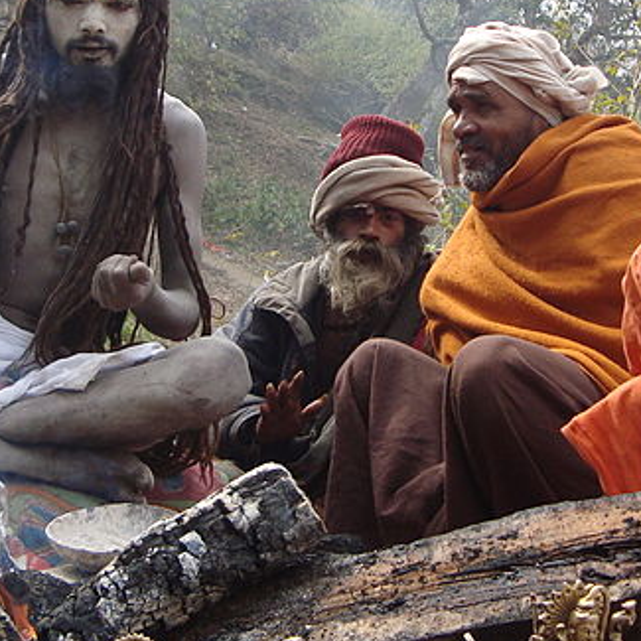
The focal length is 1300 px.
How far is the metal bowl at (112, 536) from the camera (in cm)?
388.9
